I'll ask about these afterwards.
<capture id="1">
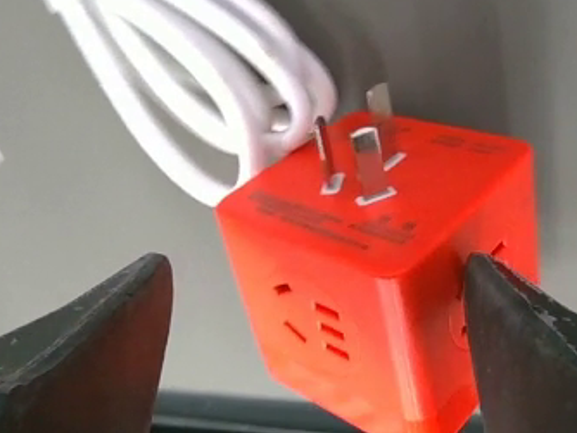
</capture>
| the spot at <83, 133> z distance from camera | 0.247 m |
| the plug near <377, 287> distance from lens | 0.137 m |
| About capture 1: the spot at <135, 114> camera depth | 0.198 m |
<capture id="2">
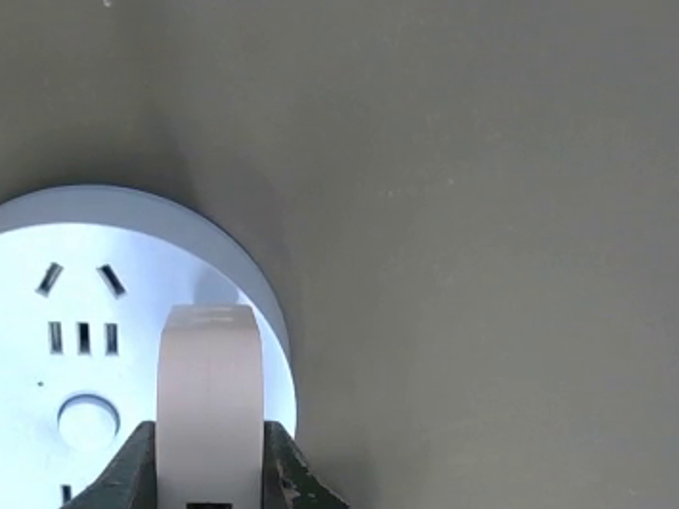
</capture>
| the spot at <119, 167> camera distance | 0.178 m |
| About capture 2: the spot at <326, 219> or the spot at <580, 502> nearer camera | The spot at <326, 219> |
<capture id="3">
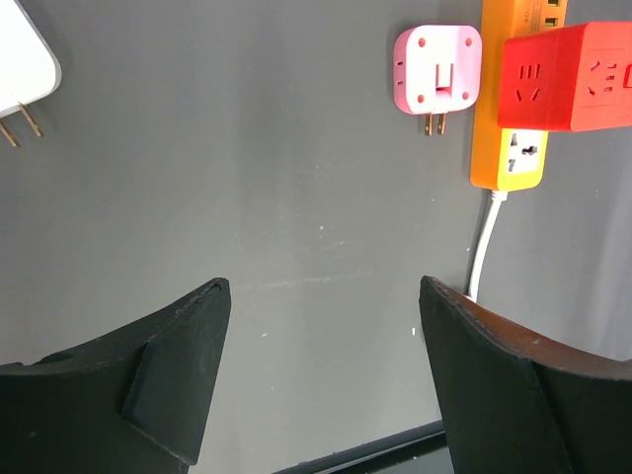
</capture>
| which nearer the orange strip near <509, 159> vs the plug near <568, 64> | The plug |
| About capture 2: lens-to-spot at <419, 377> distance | 0.210 m |
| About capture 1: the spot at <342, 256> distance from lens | 0.143 m |
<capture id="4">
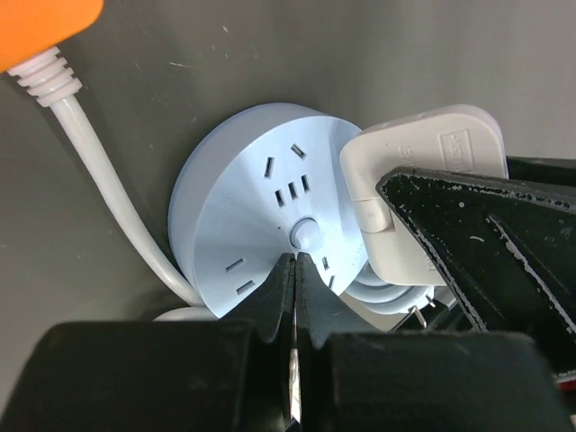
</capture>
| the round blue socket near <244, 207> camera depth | 0.129 m |
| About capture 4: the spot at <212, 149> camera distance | 0.130 m |
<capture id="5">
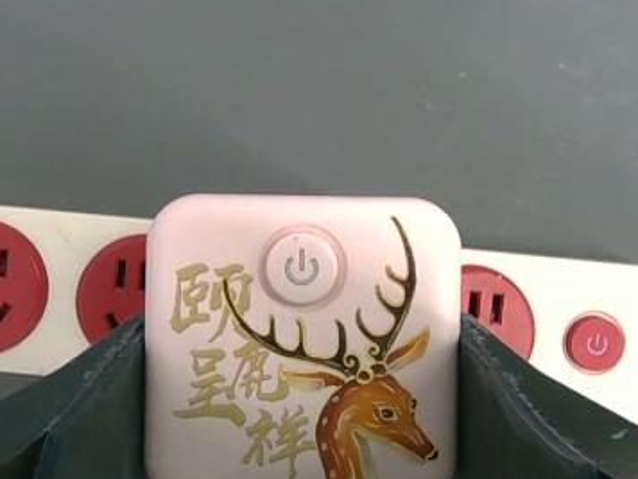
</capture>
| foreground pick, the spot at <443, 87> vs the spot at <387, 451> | The spot at <387, 451> |
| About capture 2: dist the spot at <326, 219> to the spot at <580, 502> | 0.122 m |
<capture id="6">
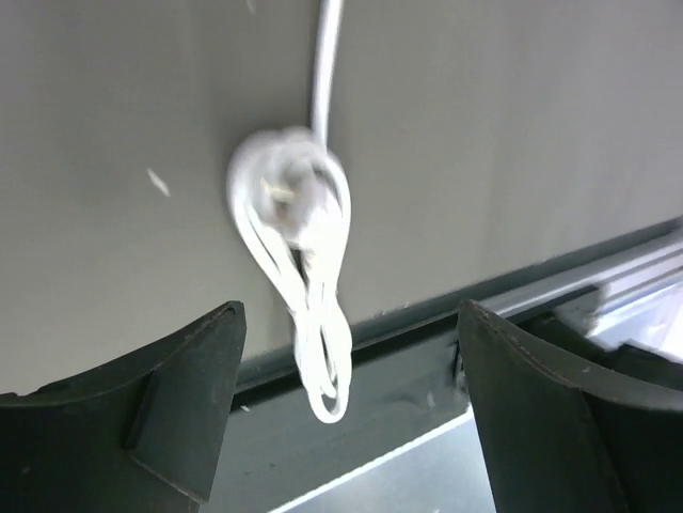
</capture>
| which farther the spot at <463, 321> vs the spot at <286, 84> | The spot at <286, 84> |
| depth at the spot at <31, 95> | 0.158 m |
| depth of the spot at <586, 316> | 0.447 m |
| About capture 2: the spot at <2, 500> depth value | 0.174 m |
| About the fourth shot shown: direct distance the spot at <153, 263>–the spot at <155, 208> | 0.022 m |
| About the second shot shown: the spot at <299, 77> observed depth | 0.176 m |
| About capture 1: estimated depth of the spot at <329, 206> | 0.159 m |
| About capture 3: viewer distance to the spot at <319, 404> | 0.337 m |
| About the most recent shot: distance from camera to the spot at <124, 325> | 0.215 m |
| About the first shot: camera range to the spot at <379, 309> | 0.140 m |
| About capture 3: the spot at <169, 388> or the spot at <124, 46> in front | The spot at <169, 388> |
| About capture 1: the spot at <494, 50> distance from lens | 0.179 m |
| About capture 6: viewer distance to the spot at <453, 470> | 0.462 m |
